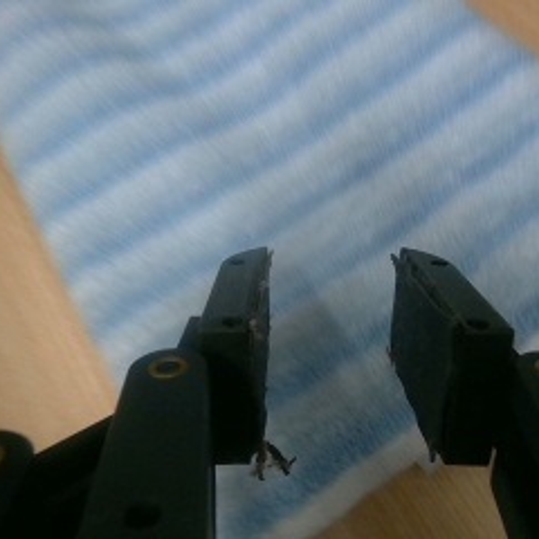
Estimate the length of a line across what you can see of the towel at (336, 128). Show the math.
Actual size ≈ 16.9 cm
Edges: (74, 301), (491, 27)
Apparent size = √((491 - 74)² + (301 - 27)²) = 499 px
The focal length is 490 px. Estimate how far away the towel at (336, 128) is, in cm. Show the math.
Distance = focal length × actual size / apparent size = 490 × 16.9 / 499 = 16.6 cm
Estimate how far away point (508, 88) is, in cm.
16.3
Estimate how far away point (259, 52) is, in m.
0.181
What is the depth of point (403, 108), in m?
0.165
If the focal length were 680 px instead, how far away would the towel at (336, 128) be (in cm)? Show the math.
Distance = focal length × actual size / apparent size = 680 × 16.9 / 499 = 23.0 cm
